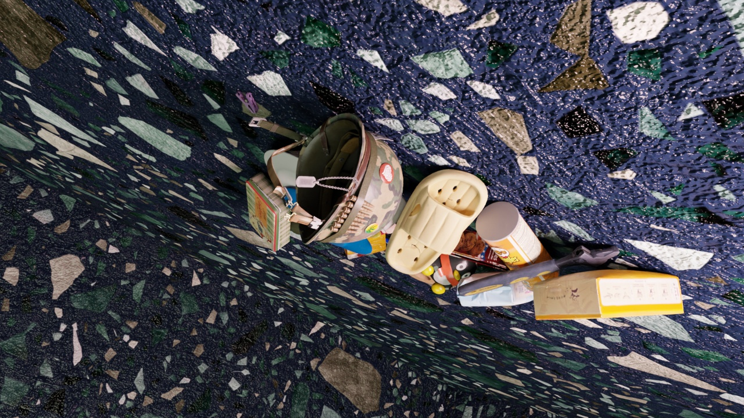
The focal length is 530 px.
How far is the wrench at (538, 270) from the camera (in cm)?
91.1
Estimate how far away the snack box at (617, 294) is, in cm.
91.2
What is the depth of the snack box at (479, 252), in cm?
105.1
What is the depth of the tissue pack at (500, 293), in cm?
108.4
